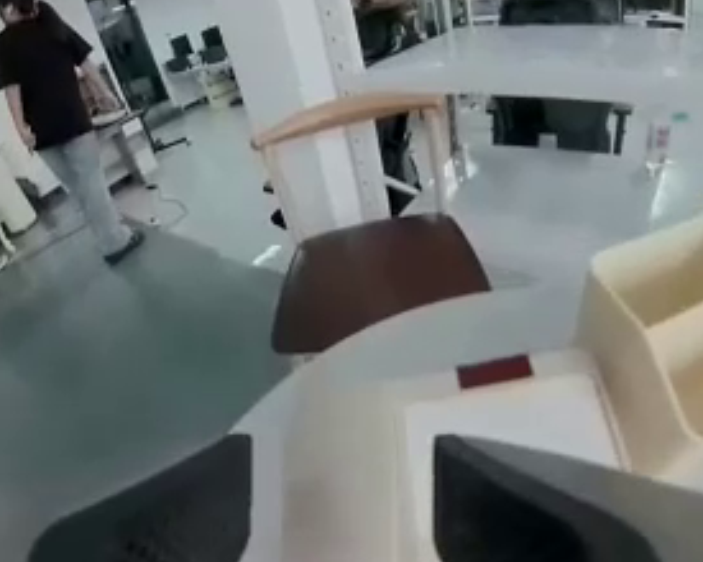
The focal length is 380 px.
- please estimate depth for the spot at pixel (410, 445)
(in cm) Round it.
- ~18 cm
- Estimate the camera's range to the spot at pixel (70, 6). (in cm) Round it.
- ~266 cm
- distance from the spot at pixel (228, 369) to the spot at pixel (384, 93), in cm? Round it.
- ~107 cm
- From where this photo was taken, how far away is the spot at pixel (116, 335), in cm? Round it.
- ~158 cm
